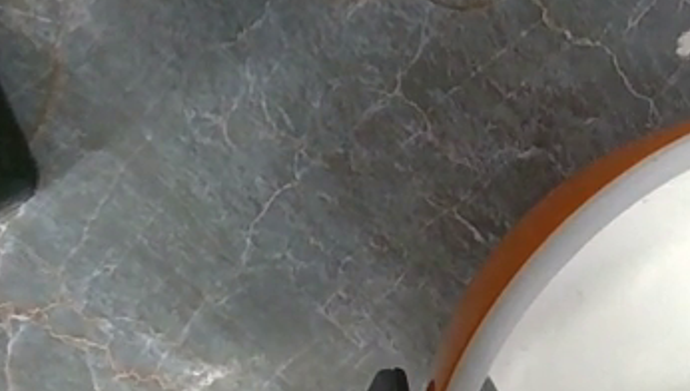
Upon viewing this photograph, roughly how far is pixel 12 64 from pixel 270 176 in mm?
48

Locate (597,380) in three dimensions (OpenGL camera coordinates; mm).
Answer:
(48, -35, -157)

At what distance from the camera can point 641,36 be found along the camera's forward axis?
176 millimetres

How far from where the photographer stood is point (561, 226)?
10.5cm

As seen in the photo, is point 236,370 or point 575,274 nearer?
point 575,274

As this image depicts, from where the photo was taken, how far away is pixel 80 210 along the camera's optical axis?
168 mm

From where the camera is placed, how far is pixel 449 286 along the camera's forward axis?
0.597ft

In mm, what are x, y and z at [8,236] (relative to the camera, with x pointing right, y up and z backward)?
(-61, -8, -167)

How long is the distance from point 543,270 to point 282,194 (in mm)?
78

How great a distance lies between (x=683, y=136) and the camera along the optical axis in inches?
4.15

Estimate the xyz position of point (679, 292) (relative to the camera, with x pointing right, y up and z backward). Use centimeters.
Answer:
(6.3, -1.8, -15.4)

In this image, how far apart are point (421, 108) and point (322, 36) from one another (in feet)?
0.08

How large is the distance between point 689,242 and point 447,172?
50mm

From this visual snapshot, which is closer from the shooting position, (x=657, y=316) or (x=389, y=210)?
(x=657, y=316)

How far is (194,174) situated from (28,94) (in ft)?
0.10

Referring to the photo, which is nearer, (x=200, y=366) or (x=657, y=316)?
(x=657, y=316)

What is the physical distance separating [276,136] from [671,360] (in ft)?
0.29

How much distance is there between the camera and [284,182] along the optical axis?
172 millimetres

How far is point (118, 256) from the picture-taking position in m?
0.17

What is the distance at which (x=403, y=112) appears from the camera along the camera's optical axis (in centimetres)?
17.2

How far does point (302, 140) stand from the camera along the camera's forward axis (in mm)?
171
